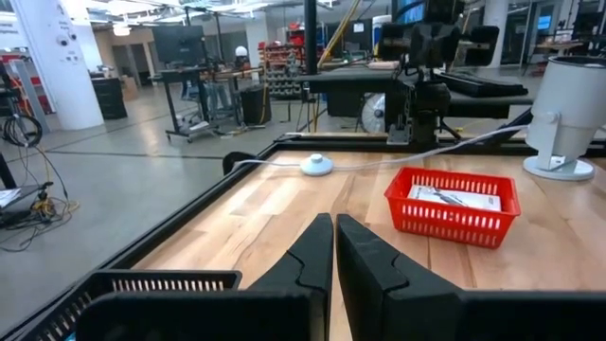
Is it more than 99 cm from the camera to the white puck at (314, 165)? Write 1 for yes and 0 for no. 0
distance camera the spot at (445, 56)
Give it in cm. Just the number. 48.9
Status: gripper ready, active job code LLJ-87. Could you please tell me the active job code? The active job code is LLJ-87.
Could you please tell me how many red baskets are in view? There is one red basket.
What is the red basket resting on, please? A light wooden tabletop.
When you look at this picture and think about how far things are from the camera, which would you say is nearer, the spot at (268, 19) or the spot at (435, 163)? spot at (435, 163)
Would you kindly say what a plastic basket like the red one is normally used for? It is normally used for holding and organising small items.
